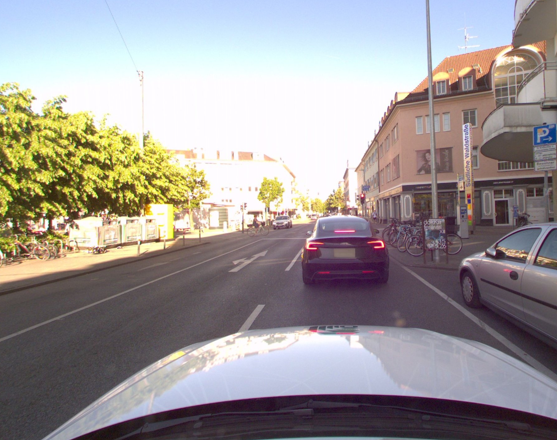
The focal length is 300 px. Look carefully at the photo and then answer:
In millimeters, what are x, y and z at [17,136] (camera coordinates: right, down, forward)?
(-9901, -3227, 13559)

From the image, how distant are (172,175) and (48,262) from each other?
11.2 meters

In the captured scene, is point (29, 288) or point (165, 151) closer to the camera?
point (29, 288)

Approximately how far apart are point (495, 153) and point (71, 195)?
63.6 ft

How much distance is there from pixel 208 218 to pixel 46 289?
3738 centimetres

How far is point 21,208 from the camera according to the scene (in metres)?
13.8

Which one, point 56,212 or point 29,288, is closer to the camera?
point 29,288

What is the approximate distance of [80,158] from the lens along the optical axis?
1591 centimetres

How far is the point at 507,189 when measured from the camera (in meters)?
21.7

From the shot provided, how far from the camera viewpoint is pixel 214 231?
1300 inches

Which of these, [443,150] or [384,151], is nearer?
[443,150]

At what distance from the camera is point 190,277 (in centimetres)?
817

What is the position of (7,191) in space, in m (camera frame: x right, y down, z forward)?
(-9.51, -1.04, 12.66)

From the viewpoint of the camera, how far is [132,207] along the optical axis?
19.6m

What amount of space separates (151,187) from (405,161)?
2018 centimetres

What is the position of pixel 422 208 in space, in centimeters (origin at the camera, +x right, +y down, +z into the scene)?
(1554, -114, 3008)

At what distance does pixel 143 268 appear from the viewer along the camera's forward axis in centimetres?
1080

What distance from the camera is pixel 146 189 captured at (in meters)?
21.1

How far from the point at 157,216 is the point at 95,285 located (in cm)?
1348

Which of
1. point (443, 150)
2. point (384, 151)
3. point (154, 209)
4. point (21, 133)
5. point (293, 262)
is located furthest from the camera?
point (384, 151)

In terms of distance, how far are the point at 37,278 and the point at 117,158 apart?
32.0 feet

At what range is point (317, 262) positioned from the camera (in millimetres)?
5828

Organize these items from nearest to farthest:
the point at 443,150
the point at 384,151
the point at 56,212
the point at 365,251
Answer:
the point at 365,251
the point at 56,212
the point at 443,150
the point at 384,151
